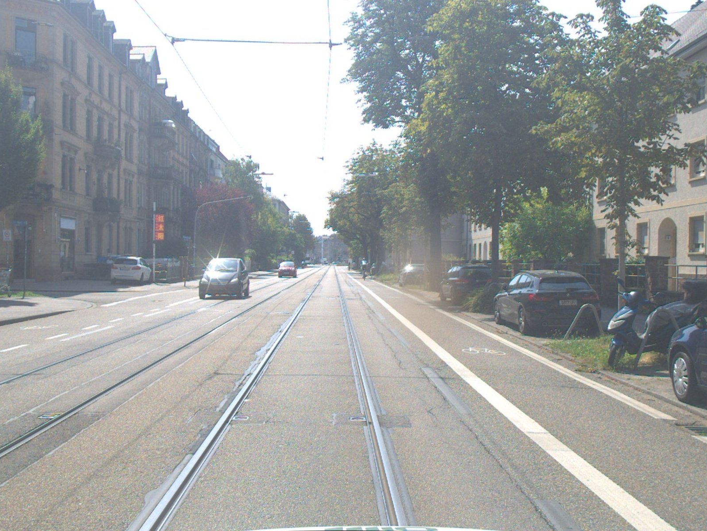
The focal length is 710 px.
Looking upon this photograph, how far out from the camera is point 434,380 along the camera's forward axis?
9.72 metres

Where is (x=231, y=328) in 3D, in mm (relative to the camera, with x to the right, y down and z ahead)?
(-2756, 1352, 16060)

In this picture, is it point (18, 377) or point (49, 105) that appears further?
point (49, 105)

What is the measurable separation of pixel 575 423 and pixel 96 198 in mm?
46772

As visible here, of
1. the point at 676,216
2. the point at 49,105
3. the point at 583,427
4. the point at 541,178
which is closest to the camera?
the point at 583,427

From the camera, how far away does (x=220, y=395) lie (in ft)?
27.1

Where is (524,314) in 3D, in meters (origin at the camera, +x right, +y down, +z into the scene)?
(4.08, 1.12, 17.07)

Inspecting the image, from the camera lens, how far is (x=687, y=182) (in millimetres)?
31234

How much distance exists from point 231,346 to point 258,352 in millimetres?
621

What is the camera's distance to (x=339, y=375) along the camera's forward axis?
9767 mm

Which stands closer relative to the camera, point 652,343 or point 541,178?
point 652,343

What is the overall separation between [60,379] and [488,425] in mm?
5573

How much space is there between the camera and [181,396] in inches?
316

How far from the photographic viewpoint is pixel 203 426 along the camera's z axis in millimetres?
6700

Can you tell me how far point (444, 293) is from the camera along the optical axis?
29.8 meters

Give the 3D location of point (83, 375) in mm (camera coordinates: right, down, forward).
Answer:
(-3549, 1376, 9323)

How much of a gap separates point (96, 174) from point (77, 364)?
4233cm

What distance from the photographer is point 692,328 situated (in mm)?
8918

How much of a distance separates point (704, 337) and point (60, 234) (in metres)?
40.8

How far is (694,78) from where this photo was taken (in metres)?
13.4

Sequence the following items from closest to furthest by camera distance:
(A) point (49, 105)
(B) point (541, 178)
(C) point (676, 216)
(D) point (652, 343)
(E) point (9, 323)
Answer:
(D) point (652, 343), (E) point (9, 323), (B) point (541, 178), (C) point (676, 216), (A) point (49, 105)

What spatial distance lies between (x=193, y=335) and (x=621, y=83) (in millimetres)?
9632

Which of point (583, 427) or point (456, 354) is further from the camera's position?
point (456, 354)
